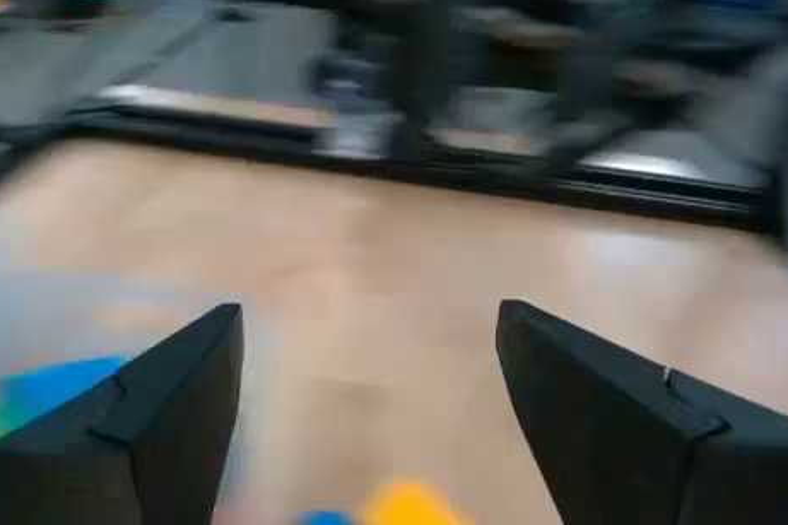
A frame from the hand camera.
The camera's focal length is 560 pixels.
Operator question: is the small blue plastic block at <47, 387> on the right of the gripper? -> Nope.
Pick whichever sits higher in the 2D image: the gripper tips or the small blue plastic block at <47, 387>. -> The gripper tips.
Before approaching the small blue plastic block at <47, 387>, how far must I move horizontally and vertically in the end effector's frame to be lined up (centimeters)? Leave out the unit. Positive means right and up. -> -12.7, -9.3
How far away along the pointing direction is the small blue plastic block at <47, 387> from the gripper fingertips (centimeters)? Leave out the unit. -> 10.3
